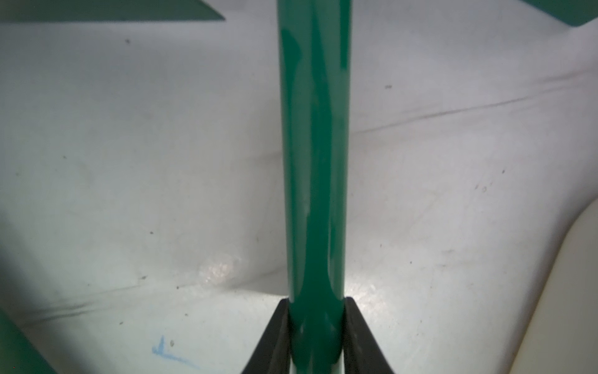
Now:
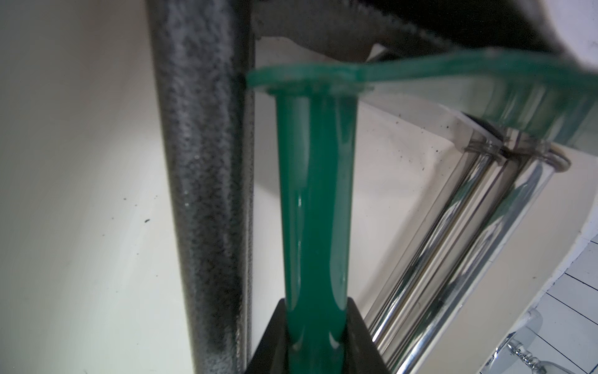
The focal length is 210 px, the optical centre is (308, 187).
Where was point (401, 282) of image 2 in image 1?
out of view
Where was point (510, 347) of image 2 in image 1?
out of view
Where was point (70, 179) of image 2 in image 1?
[491, 353]
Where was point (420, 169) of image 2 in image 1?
out of view
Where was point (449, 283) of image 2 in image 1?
out of view
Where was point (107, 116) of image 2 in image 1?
[516, 309]
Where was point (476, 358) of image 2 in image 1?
out of view
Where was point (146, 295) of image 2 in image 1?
out of view
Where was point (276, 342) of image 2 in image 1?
on the gripper
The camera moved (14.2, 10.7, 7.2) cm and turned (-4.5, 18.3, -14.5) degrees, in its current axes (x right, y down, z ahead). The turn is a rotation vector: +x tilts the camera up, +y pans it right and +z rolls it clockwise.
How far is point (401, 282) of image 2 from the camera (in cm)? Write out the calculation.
In image 1: out of view, so can't triangulate
Estimated depth ≈ 16.5 cm
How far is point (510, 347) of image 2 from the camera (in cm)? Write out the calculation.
In image 1: out of view, so can't triangulate
Estimated depth ≈ 37.5 cm
